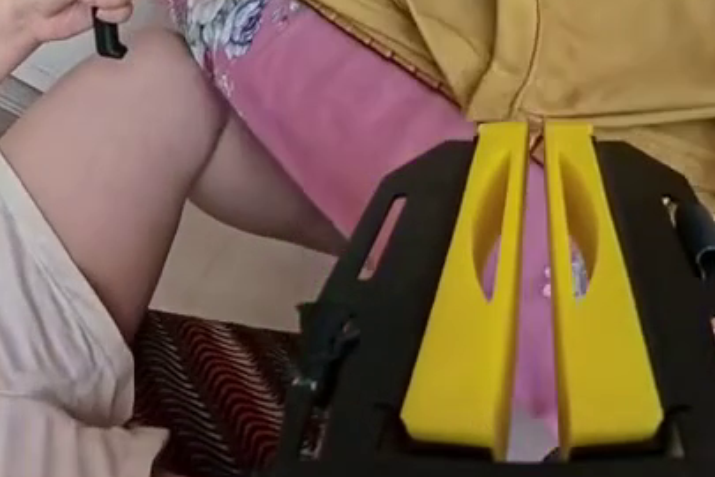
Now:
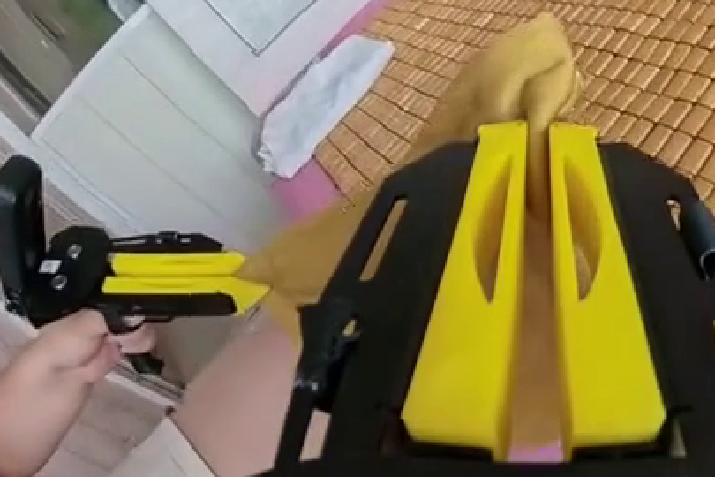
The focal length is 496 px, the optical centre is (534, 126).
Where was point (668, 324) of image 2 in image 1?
on the gripper
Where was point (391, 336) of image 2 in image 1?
on the gripper
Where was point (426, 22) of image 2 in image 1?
out of view
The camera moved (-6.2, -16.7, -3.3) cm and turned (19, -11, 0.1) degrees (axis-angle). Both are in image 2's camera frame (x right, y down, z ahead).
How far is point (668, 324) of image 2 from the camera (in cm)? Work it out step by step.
In image 1: it moves with the camera, so can't triangulate
Estimated depth ≈ 7.1 cm
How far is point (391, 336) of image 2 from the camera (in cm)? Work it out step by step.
In image 1: it moves with the camera, so can't triangulate
Estimated depth ≈ 6.9 cm
